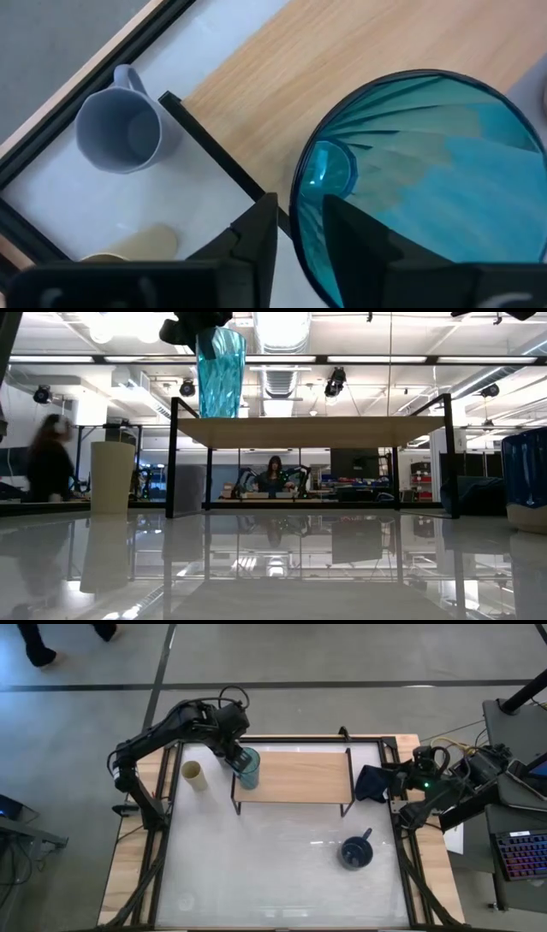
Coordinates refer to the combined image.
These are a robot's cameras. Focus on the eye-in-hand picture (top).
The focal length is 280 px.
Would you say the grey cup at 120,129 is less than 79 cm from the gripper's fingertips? yes
